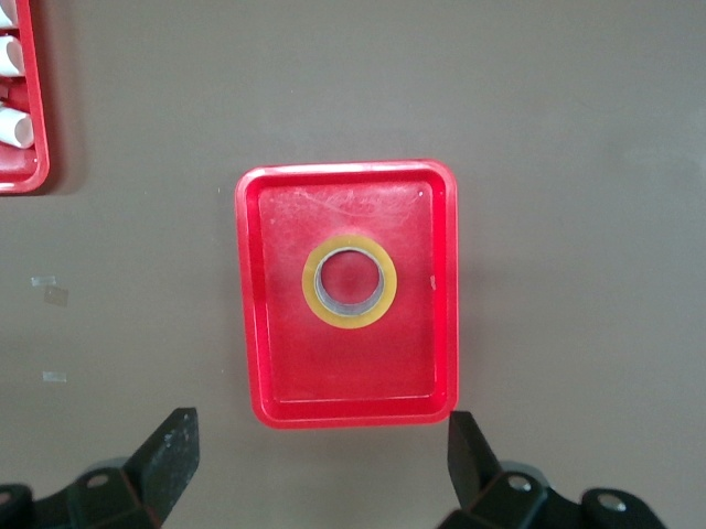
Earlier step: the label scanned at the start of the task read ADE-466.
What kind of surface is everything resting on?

Everything rests on a plain grey surface.

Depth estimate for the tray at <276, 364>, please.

569 millimeters

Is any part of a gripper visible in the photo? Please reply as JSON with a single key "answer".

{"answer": "yes"}

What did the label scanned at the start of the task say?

The label read ADE-466.

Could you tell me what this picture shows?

Seen from above, a roll of yellow tape sits in a red tray between two black gripper fingers, with part of another red tray holding white objects in the upper left corner.

